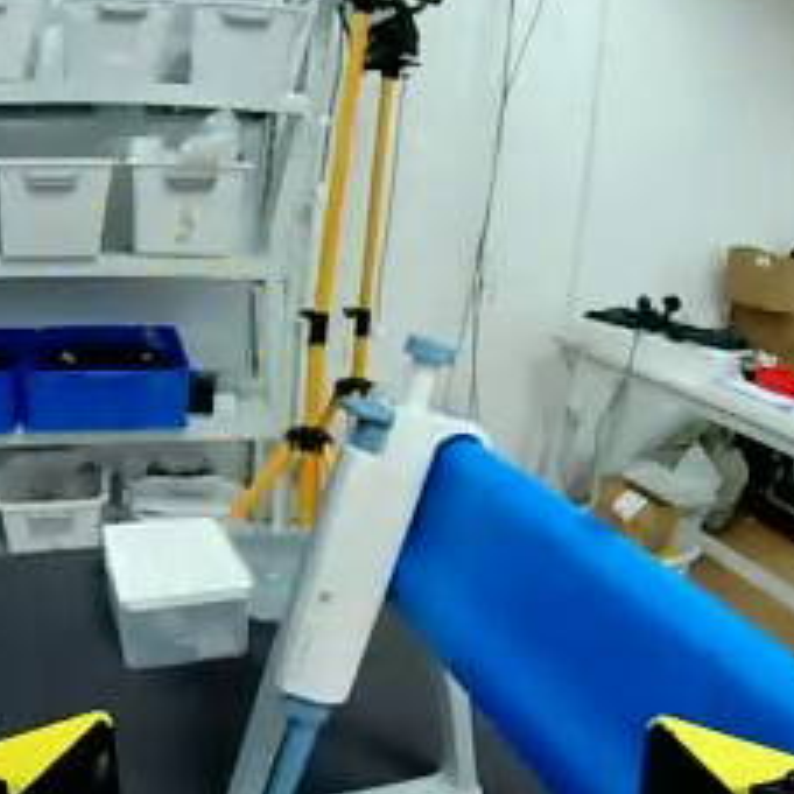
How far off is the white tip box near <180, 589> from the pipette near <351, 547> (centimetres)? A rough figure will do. 31 cm
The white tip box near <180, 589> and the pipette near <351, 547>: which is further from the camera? The white tip box
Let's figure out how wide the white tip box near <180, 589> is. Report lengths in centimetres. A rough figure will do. 11 cm
